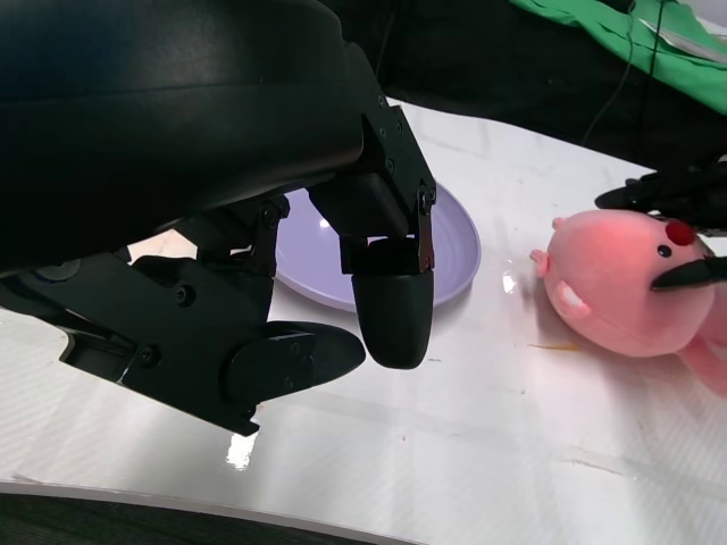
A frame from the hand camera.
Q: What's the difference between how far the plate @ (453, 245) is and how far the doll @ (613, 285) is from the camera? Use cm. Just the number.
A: 7.1
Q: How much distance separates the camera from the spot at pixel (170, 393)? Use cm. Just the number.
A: 8.6
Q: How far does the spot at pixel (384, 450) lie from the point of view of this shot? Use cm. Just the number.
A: 23.6
